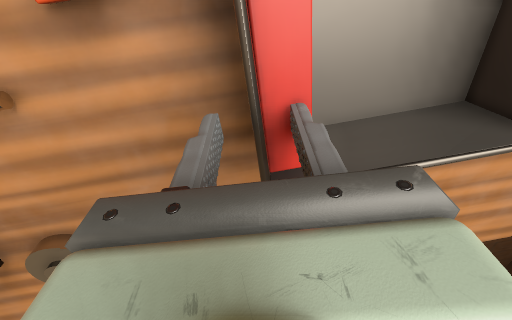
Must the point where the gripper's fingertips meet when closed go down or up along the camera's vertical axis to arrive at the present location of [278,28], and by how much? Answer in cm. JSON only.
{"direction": "up", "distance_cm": 4.6}

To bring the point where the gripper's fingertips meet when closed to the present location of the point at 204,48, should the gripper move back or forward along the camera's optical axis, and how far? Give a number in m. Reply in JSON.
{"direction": "forward", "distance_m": 0.044}

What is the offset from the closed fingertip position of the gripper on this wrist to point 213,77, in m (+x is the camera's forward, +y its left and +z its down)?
(0.059, 0.040, -0.051)

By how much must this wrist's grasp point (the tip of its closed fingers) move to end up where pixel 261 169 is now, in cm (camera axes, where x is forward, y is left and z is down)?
(0.8, -0.4, 3.4)

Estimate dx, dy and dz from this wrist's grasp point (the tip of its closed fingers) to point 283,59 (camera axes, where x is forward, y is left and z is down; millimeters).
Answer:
(-22, -17, -33)

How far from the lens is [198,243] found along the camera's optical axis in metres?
0.062

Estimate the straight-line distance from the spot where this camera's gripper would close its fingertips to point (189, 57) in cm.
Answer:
9.9

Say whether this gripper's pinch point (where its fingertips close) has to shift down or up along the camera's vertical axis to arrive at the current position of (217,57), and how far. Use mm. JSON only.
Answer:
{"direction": "up", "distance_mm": 66}

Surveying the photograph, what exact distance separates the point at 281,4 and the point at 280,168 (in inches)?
4.24

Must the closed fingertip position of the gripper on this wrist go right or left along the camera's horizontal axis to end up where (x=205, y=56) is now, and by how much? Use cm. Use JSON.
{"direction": "left", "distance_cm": 4.5}

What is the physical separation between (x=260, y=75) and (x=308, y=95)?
3.5 centimetres

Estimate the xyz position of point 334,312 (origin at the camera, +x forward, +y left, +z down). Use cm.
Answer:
(4.6, -1.5, 3.0)

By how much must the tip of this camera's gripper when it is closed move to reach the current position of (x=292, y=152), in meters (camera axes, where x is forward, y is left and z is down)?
(0.016, -0.028, 0.021)

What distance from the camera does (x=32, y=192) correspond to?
0.878 ft

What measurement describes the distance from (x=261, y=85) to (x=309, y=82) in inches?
1.21

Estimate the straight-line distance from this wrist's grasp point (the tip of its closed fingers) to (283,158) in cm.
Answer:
3.8

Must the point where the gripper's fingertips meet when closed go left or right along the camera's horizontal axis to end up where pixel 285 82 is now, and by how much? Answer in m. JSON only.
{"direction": "right", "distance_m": 0.019}

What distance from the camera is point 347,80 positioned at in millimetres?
234

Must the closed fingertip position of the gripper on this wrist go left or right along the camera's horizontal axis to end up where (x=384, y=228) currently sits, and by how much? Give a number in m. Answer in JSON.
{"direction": "right", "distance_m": 0.033}

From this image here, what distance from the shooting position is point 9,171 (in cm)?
25.0
